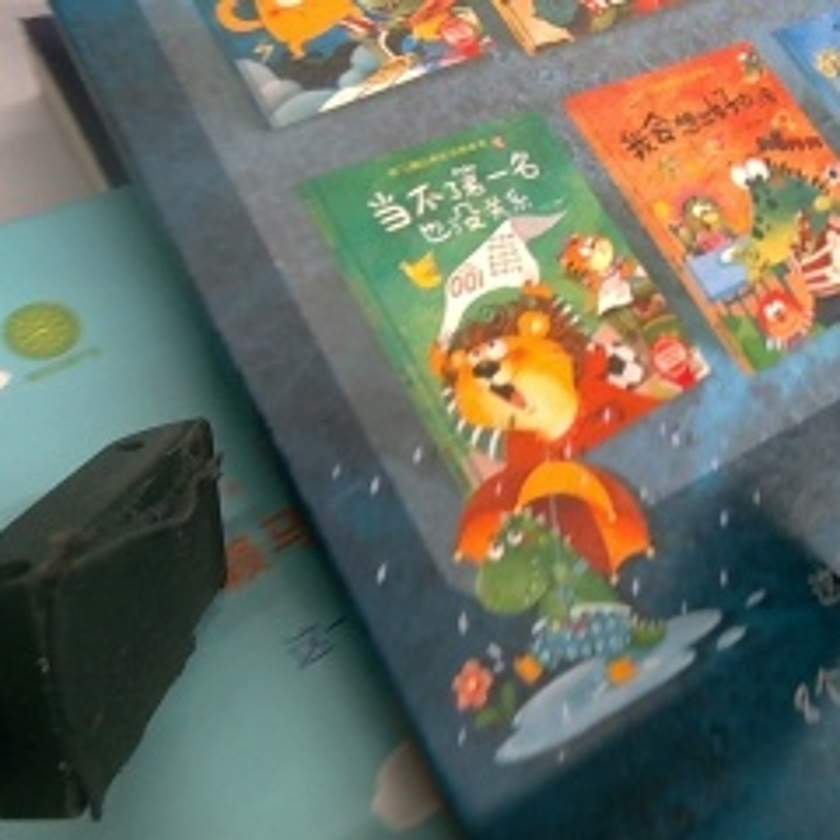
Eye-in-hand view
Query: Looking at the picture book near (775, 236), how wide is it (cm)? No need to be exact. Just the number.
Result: 5
